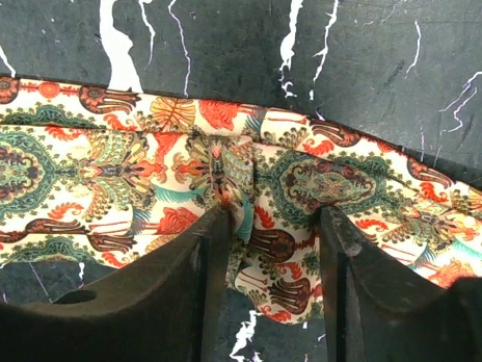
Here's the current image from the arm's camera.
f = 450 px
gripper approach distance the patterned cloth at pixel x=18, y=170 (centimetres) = 0.7
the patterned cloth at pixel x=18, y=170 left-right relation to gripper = left
